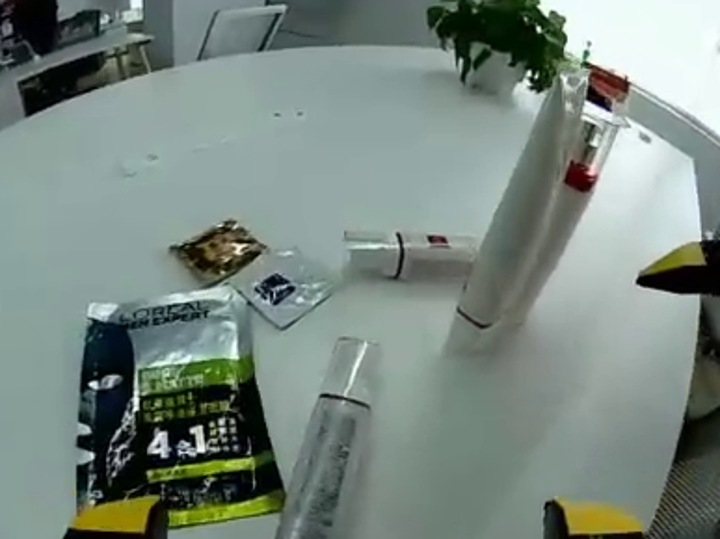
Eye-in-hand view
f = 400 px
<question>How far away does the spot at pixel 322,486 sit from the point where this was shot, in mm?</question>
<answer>The estimated depth of the spot at pixel 322,486 from the camera is 151 mm.</answer>
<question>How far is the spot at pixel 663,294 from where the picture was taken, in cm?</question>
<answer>The range from the camera to the spot at pixel 663,294 is 35.4 cm.</answer>
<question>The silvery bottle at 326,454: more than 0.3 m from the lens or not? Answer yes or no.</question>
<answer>No.</answer>
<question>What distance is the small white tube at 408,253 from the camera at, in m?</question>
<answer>The small white tube at 408,253 lies at roughly 0.286 m from the camera.</answer>
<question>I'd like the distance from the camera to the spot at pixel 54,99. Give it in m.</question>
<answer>Along the camera's viewing axis, the spot at pixel 54,99 is 2.303 m out.</answer>
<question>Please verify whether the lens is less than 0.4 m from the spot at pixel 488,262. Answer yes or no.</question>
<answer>Yes.</answer>
